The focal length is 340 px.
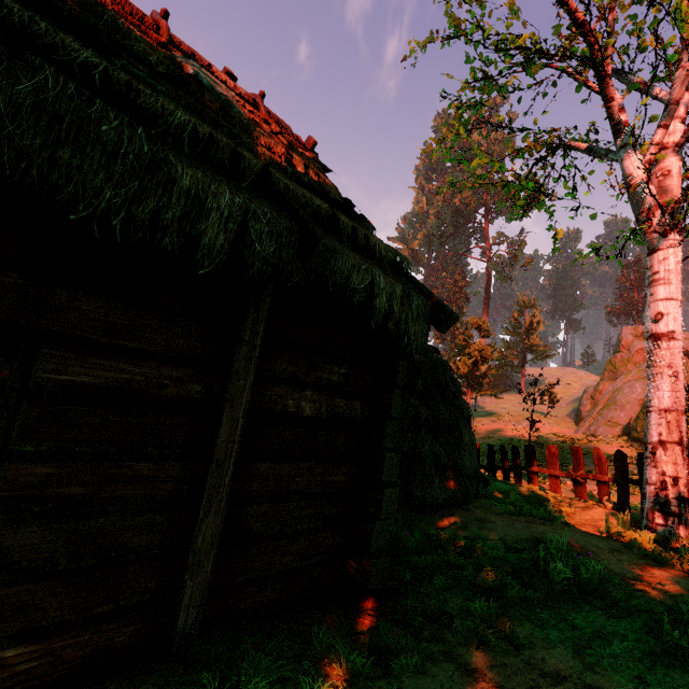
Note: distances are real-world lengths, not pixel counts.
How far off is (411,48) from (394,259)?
32.2 feet

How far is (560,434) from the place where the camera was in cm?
2942

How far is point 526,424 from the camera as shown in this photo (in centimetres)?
3441

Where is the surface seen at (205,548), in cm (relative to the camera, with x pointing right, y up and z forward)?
(-112, -164, 277)

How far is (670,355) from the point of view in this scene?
6.56 m

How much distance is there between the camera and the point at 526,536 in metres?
4.73

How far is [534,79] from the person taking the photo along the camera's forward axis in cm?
1007

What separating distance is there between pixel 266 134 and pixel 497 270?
64199 mm

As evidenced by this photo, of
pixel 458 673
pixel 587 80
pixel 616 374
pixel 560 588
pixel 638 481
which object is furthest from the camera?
pixel 616 374

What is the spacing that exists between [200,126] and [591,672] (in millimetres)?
5309

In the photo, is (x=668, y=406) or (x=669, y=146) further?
(x=669, y=146)

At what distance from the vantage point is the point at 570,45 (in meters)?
10.3

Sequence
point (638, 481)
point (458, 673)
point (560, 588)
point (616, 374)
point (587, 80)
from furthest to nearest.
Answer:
point (616, 374) → point (587, 80) → point (638, 481) → point (560, 588) → point (458, 673)

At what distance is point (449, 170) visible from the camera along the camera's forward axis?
7481 centimetres

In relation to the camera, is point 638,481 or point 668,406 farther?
point 638,481

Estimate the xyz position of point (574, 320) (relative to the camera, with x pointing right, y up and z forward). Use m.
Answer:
(50.66, 5.34, 75.94)

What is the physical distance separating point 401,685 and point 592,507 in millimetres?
7053

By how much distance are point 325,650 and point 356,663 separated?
312mm

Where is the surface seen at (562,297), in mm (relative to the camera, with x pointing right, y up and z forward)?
(48568, 10433, 76750)

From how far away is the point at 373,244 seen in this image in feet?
13.9

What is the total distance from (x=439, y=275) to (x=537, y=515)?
2610 inches

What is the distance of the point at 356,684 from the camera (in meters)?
2.68
